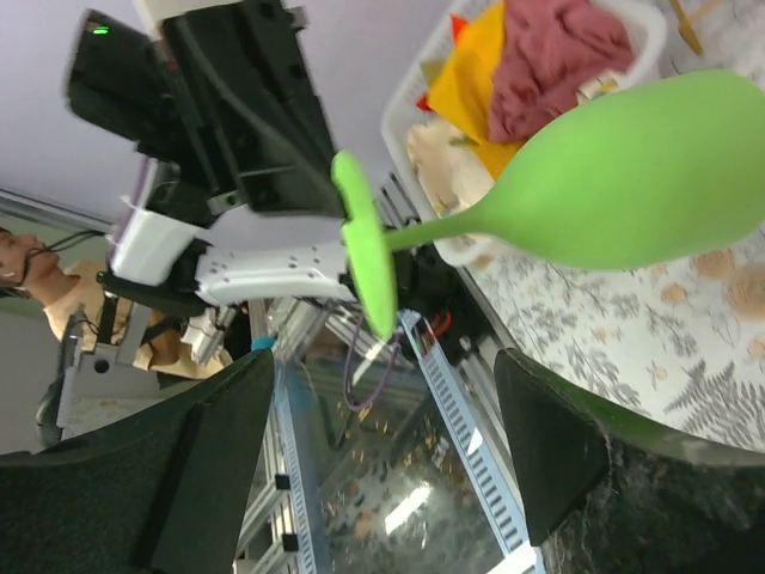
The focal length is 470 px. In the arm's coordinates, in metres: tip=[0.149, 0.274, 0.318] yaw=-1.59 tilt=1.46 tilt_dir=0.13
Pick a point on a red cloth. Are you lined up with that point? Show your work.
Red cloth: pixel (562, 42)
Spot straight below the gripper: (759, 454)
Gap right in the picture ~ 0.005 m (as if seen from straight overhead; perspective puts the point's pixel left of the landing spot)
Gap up in the picture ~ 0.334 m
Picture right, in the arm's axes = (cos(yaw), sin(yaw)) = (cos(-1.59), sin(-1.59)) = (-0.019, -1.000)
Picture up, in the arm's axes = (-sin(yaw), cos(yaw)) = (1.000, -0.019)
Move = gap right * picture right + gap up * picture up = 0.005 * (-0.019, -1.000) + 0.334 * (1.000, -0.019) = (0.334, -0.011) m
New position = tip + move = (0.149, 0.274) + (0.334, -0.011) = (0.483, 0.263) m
Length of the move = sqrt(0.334**2 + (-0.011)**2) = 0.334 m
Lined up (within 0.02 m)? 0.334 >= 0.02, so no
